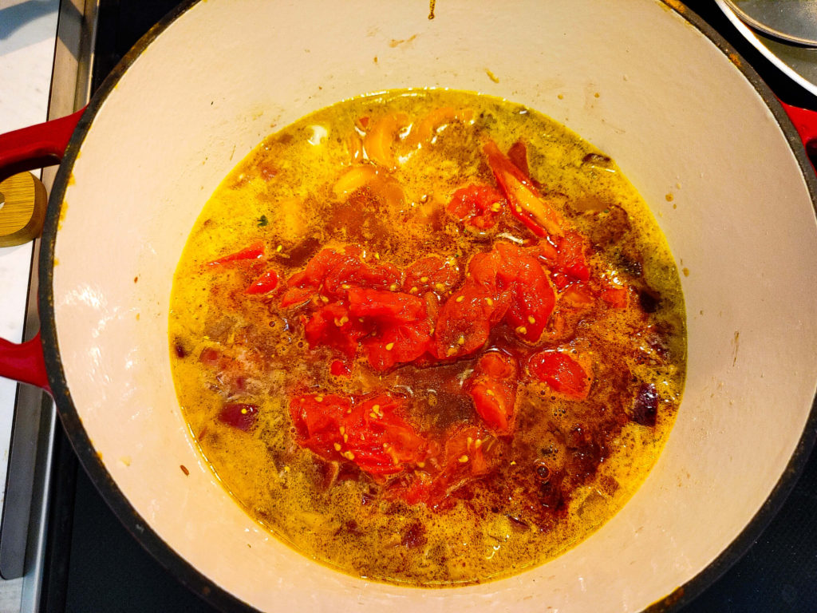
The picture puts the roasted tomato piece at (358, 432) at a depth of 0.333m.
